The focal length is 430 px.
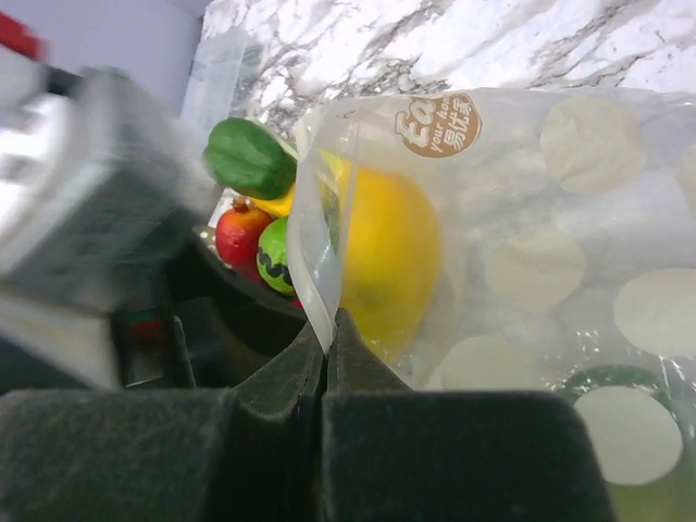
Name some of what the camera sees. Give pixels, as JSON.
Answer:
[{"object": "lemon", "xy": [392, 250]}, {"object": "zip-top bag", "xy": [544, 218]}]

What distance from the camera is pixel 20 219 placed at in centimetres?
7.9

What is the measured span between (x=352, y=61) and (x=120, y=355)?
1.509ft

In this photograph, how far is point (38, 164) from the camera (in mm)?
77

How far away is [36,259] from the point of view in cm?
8.5

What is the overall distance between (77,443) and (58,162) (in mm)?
64

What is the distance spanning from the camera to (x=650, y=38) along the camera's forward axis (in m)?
0.287

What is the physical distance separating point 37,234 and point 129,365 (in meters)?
0.048

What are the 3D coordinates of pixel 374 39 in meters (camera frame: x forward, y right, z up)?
(0.472, 0.026, 0.249)

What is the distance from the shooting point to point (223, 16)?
2.443 ft

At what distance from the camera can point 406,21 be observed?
17.48 inches

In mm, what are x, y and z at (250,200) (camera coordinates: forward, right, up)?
(493, -116, 72)

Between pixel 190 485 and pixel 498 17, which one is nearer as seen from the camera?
pixel 190 485

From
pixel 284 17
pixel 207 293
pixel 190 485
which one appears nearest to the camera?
pixel 190 485

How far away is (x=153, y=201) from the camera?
8.9 centimetres

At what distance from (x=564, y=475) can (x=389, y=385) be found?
5.3 cm

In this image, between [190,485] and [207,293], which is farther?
[207,293]

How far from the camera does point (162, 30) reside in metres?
0.801
